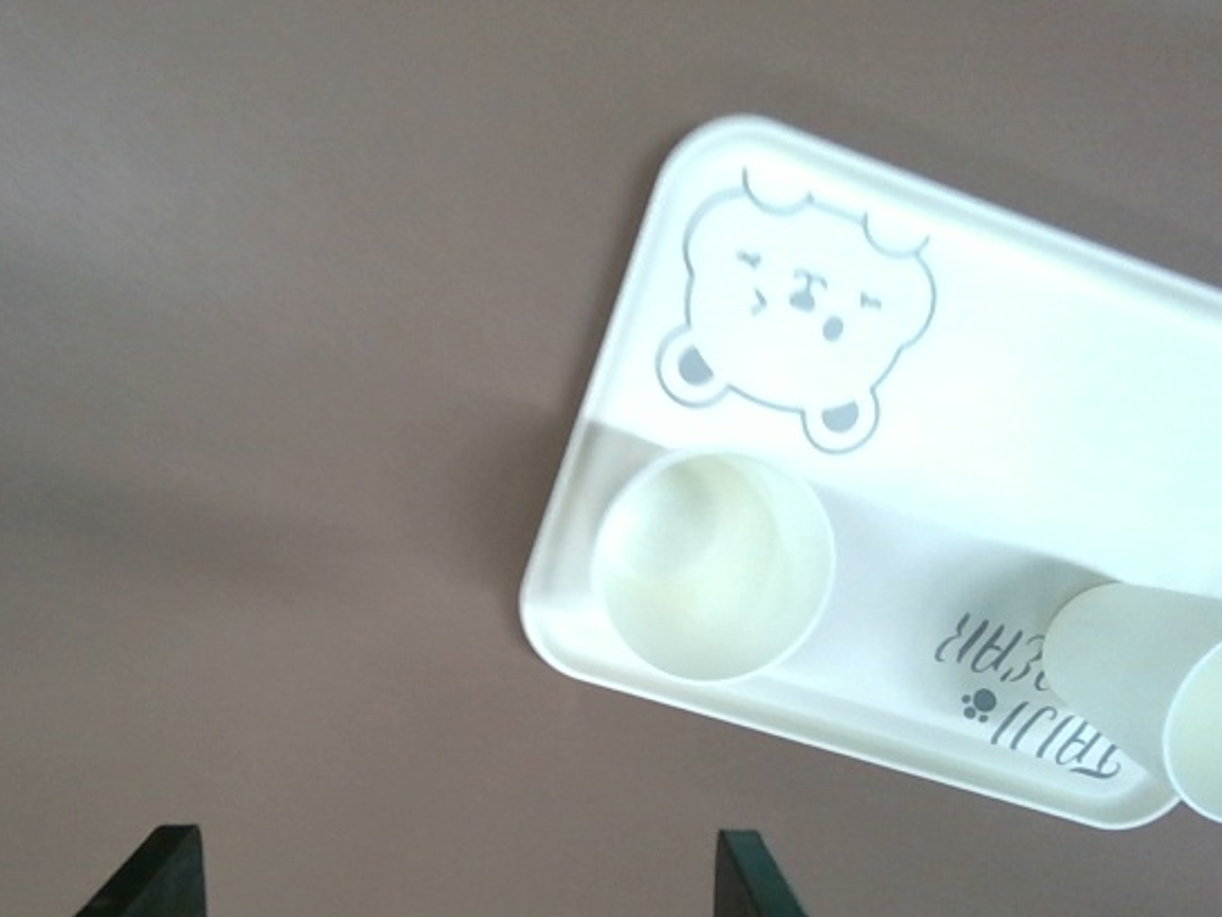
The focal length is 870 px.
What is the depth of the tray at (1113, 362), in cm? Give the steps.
True size ≈ 22.5 cm
Edges: (856, 757), (1012, 216)
Apparent size = sqrt((1012 - 856)^2 + (757 - 216)^2) = 563 px
Distance = focal length * true size / apparent size = 870 * 22.5 / 563 = 34.8 cm
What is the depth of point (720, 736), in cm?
37.5
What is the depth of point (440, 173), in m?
0.32
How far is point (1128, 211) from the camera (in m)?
0.34
